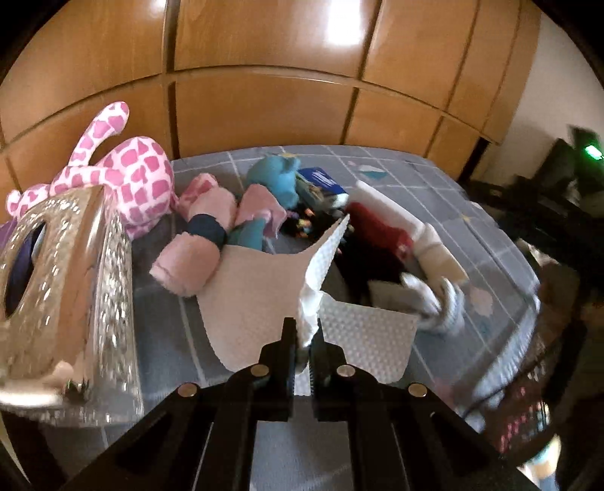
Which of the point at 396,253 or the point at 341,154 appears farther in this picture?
the point at 341,154

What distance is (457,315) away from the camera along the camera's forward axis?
0.177 meters

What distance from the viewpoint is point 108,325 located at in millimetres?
97

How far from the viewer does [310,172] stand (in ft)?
1.047

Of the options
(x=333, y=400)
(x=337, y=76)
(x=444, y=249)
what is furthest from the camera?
(x=337, y=76)

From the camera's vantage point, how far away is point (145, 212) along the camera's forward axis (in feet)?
0.575

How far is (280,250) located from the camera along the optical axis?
24.8 cm

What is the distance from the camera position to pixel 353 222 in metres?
0.260

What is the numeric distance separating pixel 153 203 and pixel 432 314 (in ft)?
0.890

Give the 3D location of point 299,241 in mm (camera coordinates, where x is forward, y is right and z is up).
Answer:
(262, 0, 25)

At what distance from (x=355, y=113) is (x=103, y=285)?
1.865 ft

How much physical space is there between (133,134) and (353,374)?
46.5cm

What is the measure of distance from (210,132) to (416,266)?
0.414m

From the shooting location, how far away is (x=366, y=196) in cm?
25.7

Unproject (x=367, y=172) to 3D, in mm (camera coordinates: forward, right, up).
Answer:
(413, 132, 178)

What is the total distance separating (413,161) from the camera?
522 millimetres

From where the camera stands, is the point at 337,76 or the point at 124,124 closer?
the point at 124,124

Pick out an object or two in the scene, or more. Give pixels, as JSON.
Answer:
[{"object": "white tissue", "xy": [264, 302]}, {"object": "glittery tissue box", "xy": [76, 287]}]
